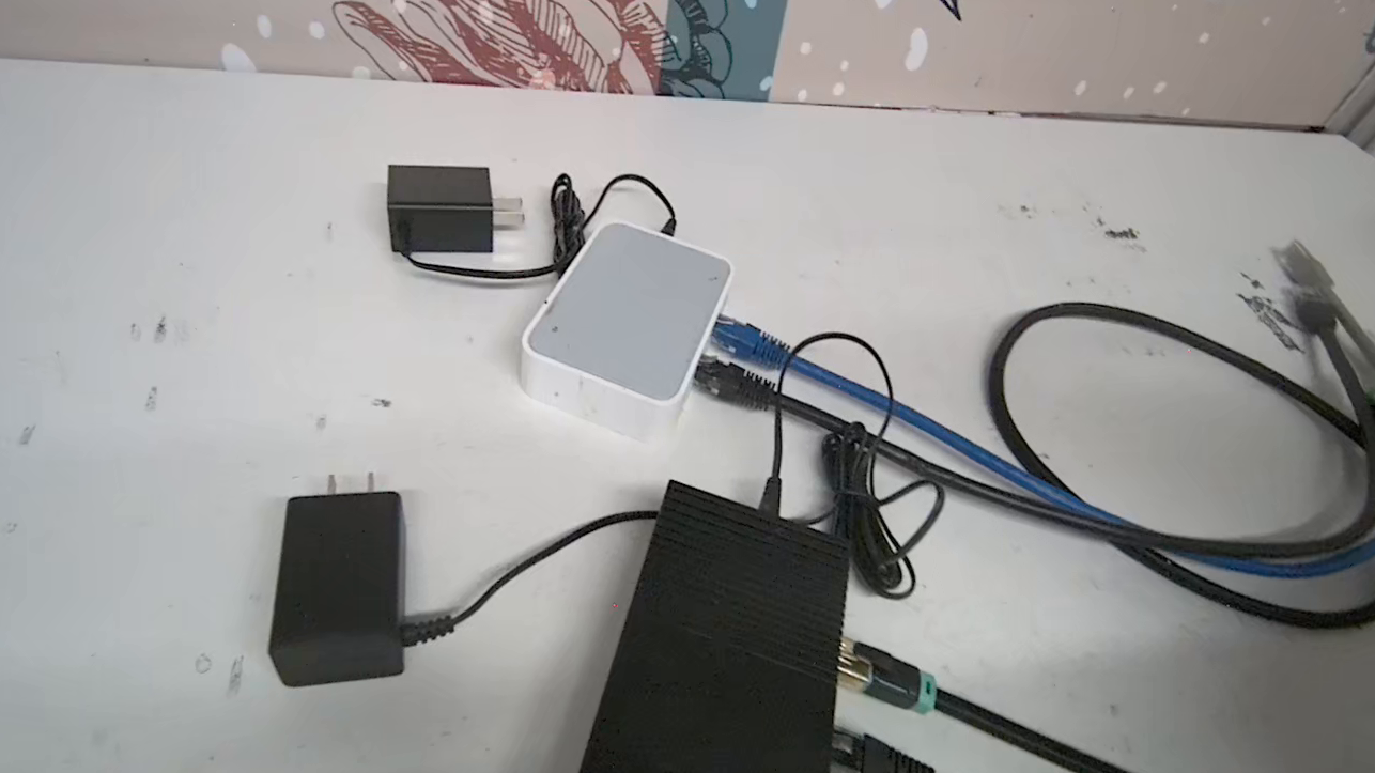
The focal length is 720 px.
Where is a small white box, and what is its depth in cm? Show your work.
Pixel: (616, 337)
Edges: (549, 295), (699, 357)
Size in pixels = sqrt((699 - 549)**2 + (357 - 295)**2) = 162 px
Actual size ~ 6.8 cm
Depth = focal length * actual size / size in pixels = 720 * 6.8 / 162 = 30.2 cm
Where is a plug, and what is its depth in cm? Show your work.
Pixel: (445, 213)
Edges: (387, 210), (523, 210)
Size in pixels = 523 - 387 = 136 px
Actual size ~ 6.8 cm
Depth = focal length * actual size / size in pixels = 720 * 6.8 / 136 = 36.0 cm
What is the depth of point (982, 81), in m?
0.577
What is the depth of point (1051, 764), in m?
0.235
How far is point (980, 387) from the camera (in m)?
0.348
